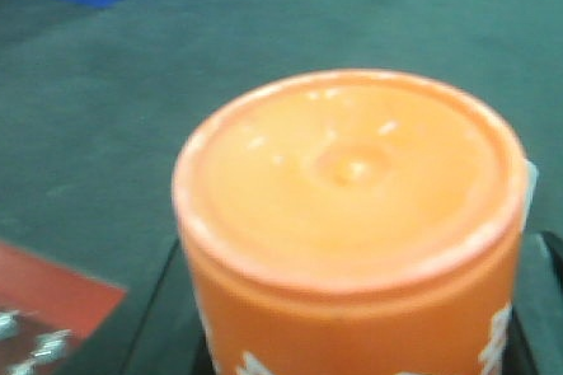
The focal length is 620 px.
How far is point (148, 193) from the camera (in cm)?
46.0
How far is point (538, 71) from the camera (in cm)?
63.2
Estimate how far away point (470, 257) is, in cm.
6.8
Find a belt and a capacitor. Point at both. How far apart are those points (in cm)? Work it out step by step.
Belt: at (516, 12), depth ~ 74.4 cm
Capacitor: at (351, 228), depth ~ 7.2 cm
Difference across the image ~ 23.2 cm
Depth difference = 74.4 - 7.2 = 67.2 cm
Straight-line distance = sqrt(difference across the image**2 + depth difference**2) = sqrt(23.2**2 + 67.2**2) = 71.1 cm
